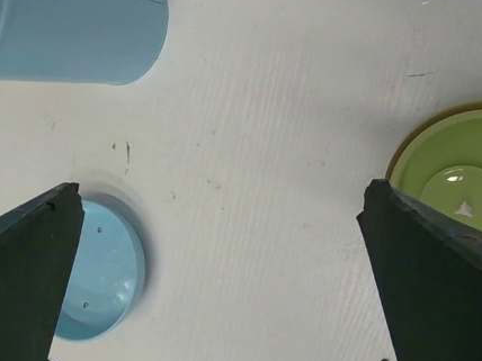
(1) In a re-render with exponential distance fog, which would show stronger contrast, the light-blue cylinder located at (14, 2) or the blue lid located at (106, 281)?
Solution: the light-blue cylinder
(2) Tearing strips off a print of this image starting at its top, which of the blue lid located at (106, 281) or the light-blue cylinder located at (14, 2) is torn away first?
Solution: the light-blue cylinder
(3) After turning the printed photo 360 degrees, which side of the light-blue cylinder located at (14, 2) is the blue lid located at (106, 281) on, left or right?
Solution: right
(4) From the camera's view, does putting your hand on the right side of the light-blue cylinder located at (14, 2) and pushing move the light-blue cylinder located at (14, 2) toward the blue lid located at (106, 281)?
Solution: no
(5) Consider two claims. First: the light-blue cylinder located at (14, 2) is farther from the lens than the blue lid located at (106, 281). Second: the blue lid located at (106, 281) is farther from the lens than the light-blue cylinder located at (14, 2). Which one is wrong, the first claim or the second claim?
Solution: the first claim
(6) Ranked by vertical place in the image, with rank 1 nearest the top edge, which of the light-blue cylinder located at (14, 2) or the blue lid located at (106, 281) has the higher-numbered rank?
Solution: the blue lid
